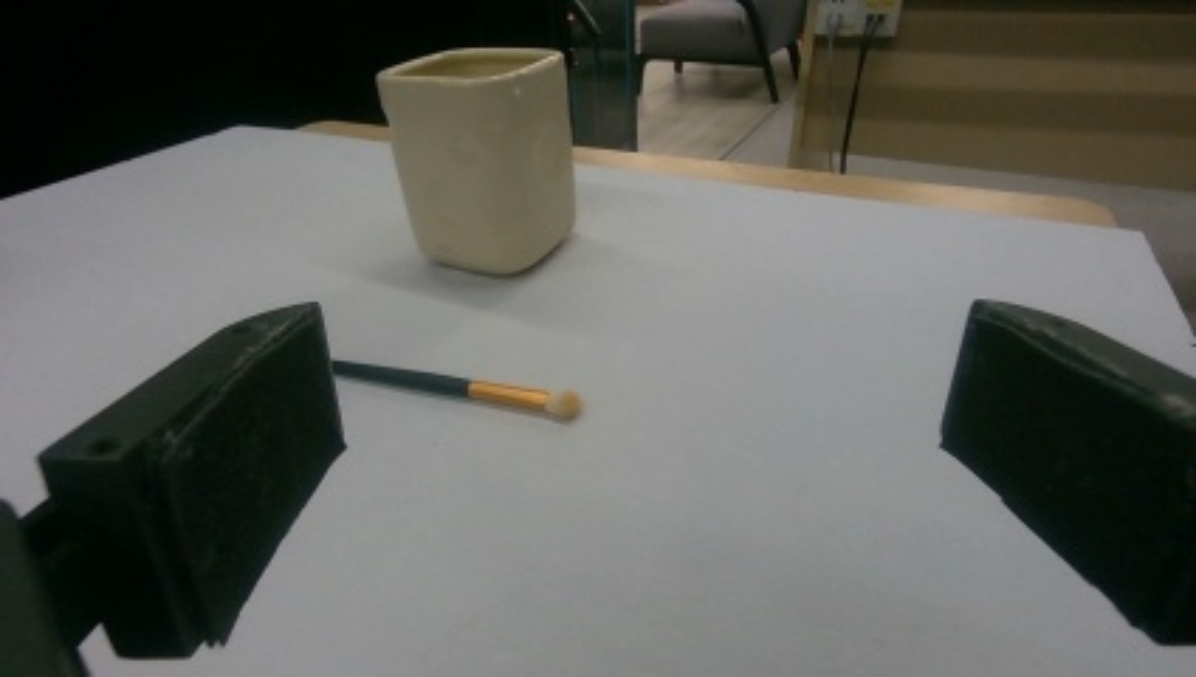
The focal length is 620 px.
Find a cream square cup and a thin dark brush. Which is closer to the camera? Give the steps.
Cream square cup: at (480, 159), depth ≈ 30.7 cm
Thin dark brush: at (455, 387), depth ≈ 26.5 cm
Comparison: 26.5 < 30.7
Closer to the camera: thin dark brush
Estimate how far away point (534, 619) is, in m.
0.178
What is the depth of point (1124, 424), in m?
0.064
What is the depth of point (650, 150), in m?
2.717
